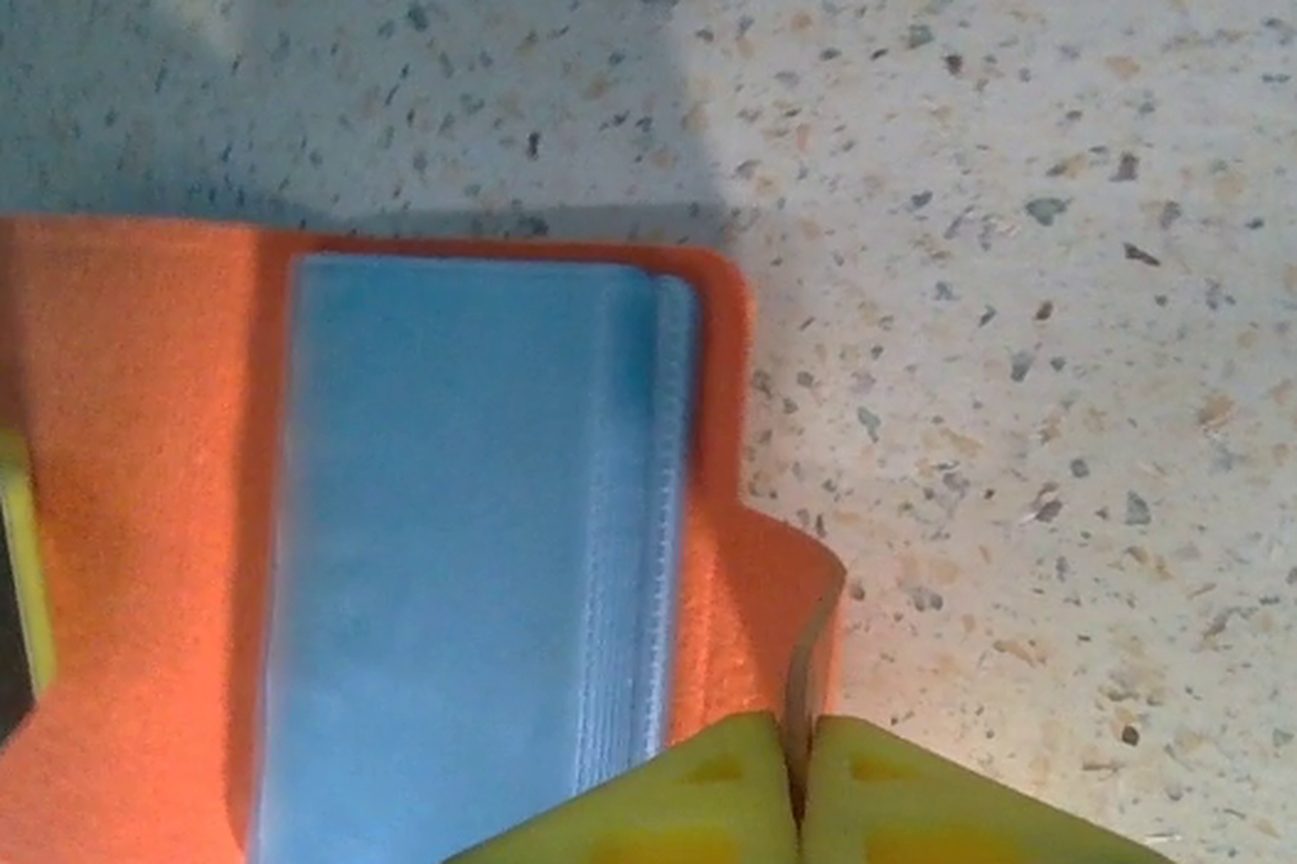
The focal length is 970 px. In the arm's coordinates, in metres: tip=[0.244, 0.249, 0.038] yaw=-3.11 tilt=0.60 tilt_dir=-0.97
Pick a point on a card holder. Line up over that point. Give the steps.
Card holder: at (131, 552)
Going straight down, the gripper lands at: (877, 700)
Offset right in the picture ≈ -0.113 m
Offset up in the picture ≈ 0.016 m
Picture right, in the arm's axes = (cos(yaw), sin(yaw)) = (cos(-3.11), sin(-3.11)) = (-1.000, -0.032)
Picture up, in the arm's axes = (-sin(yaw), cos(yaw)) = (0.032, -1.000)
Move = offset right × picture right + offset up × picture up = -0.113 × (-1.000, -0.032) + 0.016 × (0.032, -1.000) = (0.114, -0.012) m
Goal = tip + move = (0.244, 0.249) + (0.114, -0.012) = (0.358, 0.237) m
Length of the move = √(0.114² + (-0.012)²) = 0.115 m
Lined up to begin with (within 0.02 m)? 0.115 ≥ 0.02, so no
